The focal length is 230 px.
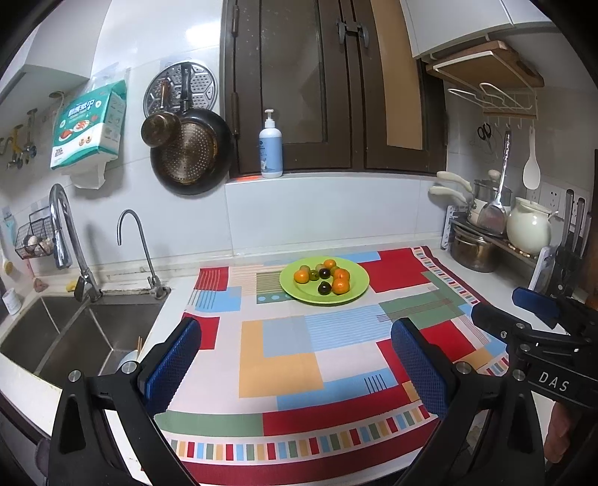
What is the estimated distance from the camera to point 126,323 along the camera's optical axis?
530mm

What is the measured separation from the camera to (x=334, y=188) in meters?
0.600

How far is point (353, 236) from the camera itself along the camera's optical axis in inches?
26.37

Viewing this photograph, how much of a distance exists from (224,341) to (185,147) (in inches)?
17.26

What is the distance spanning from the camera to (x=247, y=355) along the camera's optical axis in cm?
35.9

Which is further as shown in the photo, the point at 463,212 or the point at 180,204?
the point at 463,212

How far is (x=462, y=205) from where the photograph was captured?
2.160 ft

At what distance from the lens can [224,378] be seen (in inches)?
12.24

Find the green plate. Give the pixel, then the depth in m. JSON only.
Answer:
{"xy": [355, 293], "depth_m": 0.492}

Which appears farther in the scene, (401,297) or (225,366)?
(401,297)

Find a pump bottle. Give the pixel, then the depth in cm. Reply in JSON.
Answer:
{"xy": [271, 150], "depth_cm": 54.0}

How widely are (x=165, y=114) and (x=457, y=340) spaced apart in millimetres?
770

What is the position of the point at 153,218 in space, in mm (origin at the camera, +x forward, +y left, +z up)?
(552, 404, 99)

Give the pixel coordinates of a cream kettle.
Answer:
(529, 226)

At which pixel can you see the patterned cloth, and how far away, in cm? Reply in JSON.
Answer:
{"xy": [284, 370], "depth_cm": 33.0}

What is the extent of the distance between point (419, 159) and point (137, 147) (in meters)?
0.875

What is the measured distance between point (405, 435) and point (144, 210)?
75.1 cm

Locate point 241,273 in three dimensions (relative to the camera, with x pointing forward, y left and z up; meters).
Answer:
(0.610, 0.149, -0.053)

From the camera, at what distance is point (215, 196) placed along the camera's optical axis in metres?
0.561

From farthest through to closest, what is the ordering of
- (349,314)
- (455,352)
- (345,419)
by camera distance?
(349,314) > (455,352) > (345,419)

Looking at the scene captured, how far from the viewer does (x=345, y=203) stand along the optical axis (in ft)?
2.042

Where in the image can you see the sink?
[75,329]
